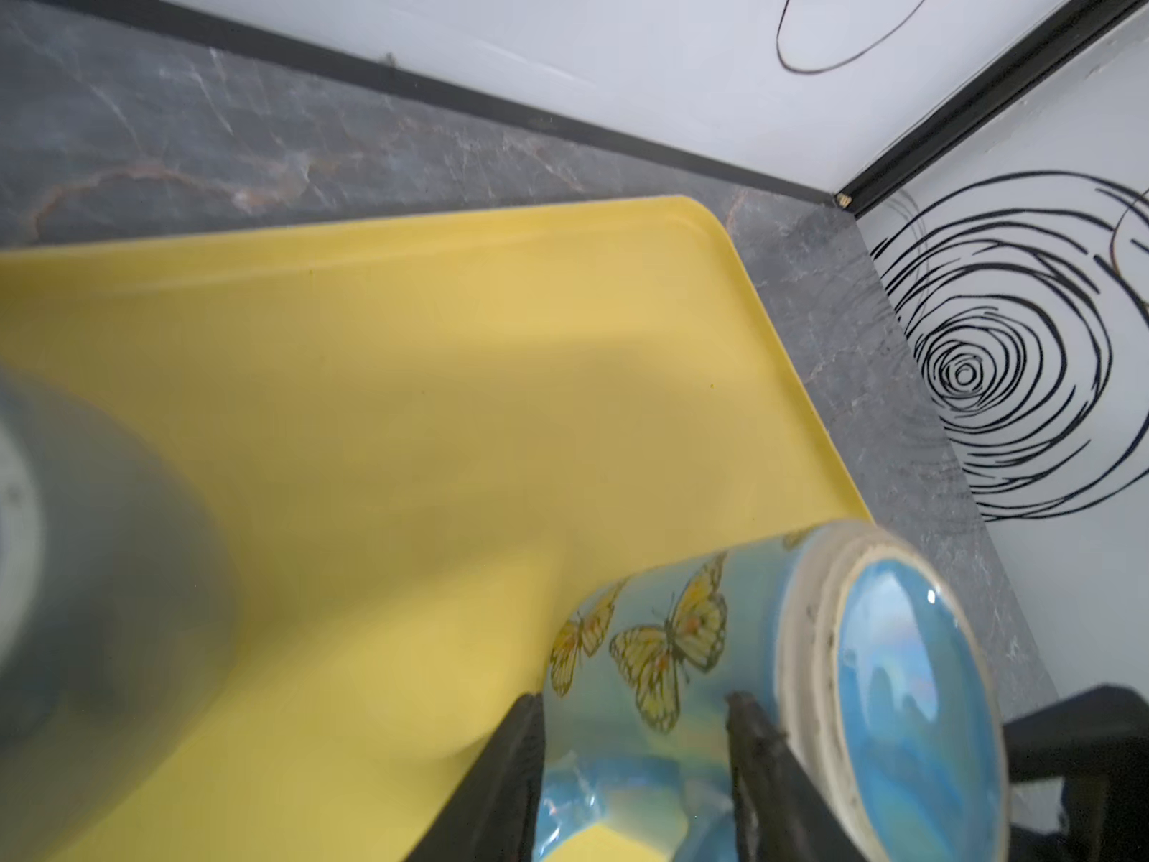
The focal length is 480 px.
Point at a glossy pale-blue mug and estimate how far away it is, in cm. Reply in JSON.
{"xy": [816, 618], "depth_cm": 10.1}
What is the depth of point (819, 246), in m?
0.429
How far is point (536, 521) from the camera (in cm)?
19.1
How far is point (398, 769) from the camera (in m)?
0.142
